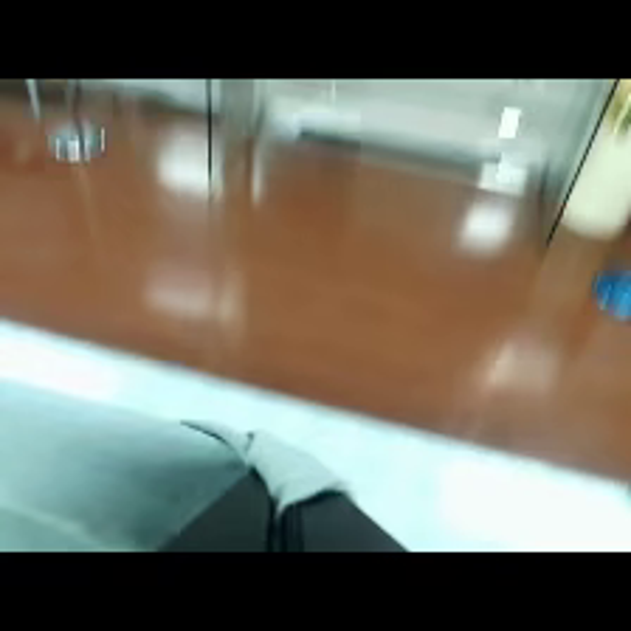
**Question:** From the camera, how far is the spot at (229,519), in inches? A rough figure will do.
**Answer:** 6 inches

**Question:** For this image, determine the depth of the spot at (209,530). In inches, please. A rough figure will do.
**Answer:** 5 inches

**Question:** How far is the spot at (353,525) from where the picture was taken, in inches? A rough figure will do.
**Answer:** 6 inches

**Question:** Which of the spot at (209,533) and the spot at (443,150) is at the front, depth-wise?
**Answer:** the spot at (209,533)

